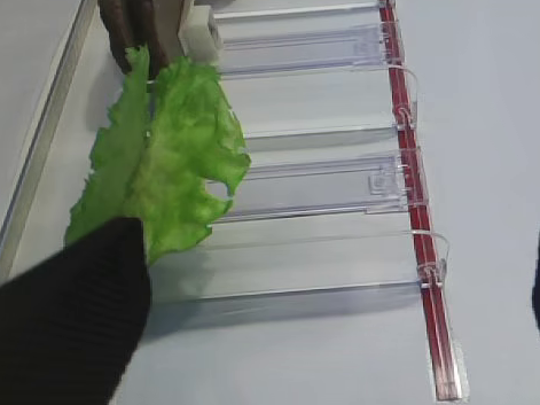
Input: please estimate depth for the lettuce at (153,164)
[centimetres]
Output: 27.3 cm
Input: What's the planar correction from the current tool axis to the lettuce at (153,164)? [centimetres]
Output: 9.2 cm to the left, 4.8 cm down
